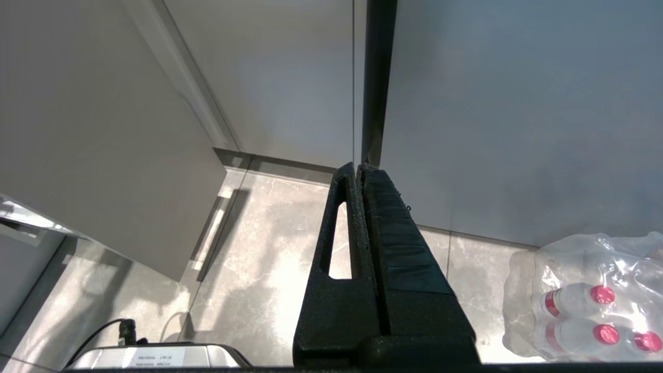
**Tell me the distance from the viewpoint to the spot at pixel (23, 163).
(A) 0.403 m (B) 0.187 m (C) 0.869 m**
(A)

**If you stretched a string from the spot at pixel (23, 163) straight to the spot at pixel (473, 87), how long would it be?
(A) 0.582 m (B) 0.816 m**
(A)

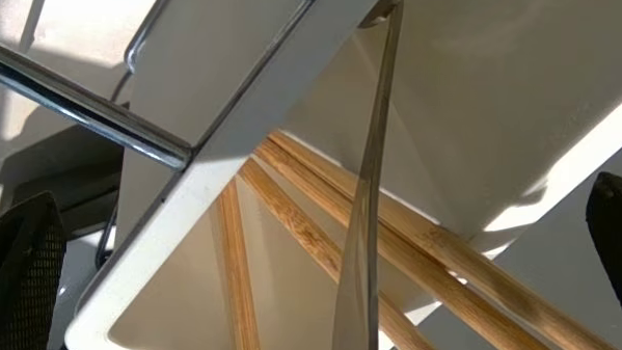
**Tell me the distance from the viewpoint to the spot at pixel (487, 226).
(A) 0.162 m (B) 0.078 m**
(A)

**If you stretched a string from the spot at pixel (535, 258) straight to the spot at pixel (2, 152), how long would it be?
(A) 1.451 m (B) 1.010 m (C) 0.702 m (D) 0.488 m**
(C)

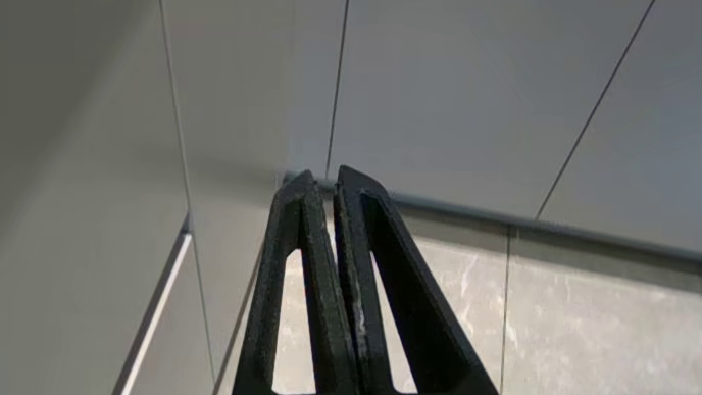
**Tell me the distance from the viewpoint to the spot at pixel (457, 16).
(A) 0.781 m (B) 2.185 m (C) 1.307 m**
(A)

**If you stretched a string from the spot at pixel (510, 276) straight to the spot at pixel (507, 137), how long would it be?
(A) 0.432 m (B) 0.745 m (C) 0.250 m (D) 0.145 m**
(C)

